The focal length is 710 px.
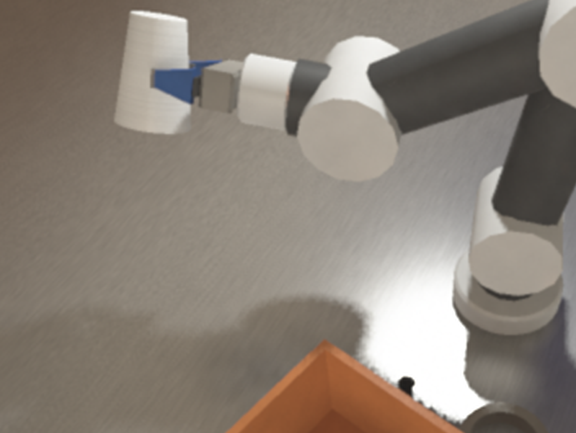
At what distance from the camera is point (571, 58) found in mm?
590

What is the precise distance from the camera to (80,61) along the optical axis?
139.9 cm

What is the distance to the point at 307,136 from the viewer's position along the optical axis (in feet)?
2.427

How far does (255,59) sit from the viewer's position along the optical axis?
760 millimetres

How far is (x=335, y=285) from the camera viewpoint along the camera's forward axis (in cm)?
93.6

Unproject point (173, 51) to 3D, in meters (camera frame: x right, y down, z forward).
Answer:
(-0.115, -0.168, 0.767)

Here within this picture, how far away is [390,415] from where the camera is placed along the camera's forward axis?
698mm

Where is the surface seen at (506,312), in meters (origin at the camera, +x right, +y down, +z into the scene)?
(0.264, 0.116, 0.827)

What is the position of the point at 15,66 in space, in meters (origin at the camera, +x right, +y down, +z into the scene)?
(-0.499, -0.273, 1.407)

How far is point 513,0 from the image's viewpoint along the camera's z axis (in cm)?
142.2

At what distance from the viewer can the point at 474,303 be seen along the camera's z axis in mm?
844

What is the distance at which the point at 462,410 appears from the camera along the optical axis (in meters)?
0.777
